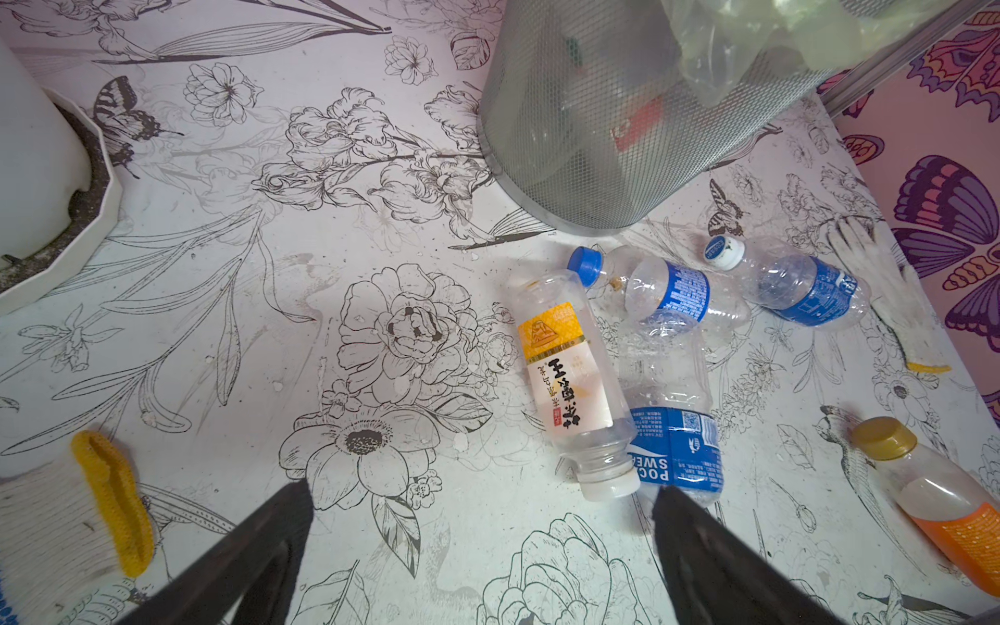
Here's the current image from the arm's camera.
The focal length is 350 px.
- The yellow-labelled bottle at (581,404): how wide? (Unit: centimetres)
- Roughly 6.2 cm
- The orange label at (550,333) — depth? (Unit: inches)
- Roughly 10.2 in
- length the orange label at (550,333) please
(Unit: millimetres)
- Roughly 47 mm
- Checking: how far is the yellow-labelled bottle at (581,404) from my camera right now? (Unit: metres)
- Roughly 0.244 m
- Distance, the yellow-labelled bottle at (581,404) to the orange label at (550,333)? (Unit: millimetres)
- Roughly 52 mm
